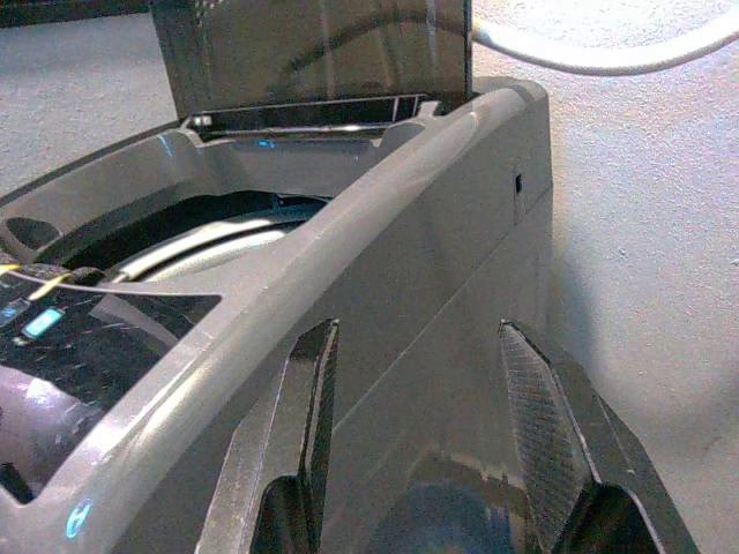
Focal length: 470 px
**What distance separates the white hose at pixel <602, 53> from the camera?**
37.6 cm

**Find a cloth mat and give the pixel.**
No cloth mat in view, so I can't say.

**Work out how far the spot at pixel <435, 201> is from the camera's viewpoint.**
27.8 cm

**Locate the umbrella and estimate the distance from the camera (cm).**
I can't spot any umbrella.

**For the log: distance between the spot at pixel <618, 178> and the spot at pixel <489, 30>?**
26.0 cm

